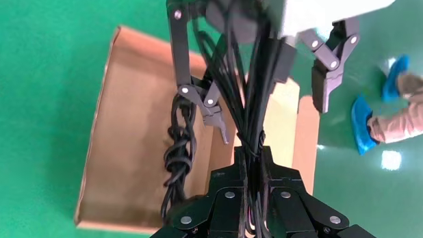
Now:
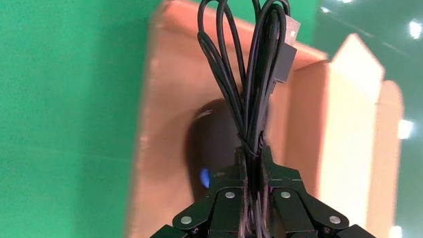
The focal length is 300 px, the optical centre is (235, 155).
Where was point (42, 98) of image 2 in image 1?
[32, 89]
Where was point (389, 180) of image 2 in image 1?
[308, 175]
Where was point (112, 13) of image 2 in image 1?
[85, 37]
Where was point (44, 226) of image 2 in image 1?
[25, 174]
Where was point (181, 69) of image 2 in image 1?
[133, 77]
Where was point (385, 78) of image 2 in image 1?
[304, 95]
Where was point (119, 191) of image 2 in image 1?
[81, 156]
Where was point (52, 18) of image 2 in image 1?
[43, 39]
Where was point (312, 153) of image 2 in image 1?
[230, 141]
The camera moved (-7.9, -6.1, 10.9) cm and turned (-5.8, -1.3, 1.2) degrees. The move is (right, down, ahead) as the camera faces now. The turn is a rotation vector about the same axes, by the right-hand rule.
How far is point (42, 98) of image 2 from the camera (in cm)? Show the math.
Match in image 1: (32, 89)
Lens distortion: small
Corrected for the turn = (32, 89) rotated by (5.8, 1.3, -1.2) degrees = (35, 62)
Shift in y = 62 - 98 = -36 px
Pixels from centre = 62 - 155 = -93 px
Depth = (focal length * move down - pixels from centre * move ahead) / shift = (300 * (-6.1) - (-93) * 10.9) / (-36) = (-1830 - (-1013.7)) / (-36) = -816.3 / (-36) = 22.7 cm
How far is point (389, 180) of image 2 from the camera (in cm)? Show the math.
Match in image 1: (308, 175)
Lens distortion: small
Corrected for the turn = (308, 175) rotated by (5.8, 1.3, -1.2) degrees = (315, 143)
Shift in x = 315 - 389 = -74 px
Pixels from centre = 315 - 235 = 80 px
Depth = (focal length * move right - pixels from centre * move ahead) / shift = (300 * (-7.9) - 80 * 10.9) / (-74) = (-2370 - 872) / (-74) = -3242 / (-74) = 43.8 cm
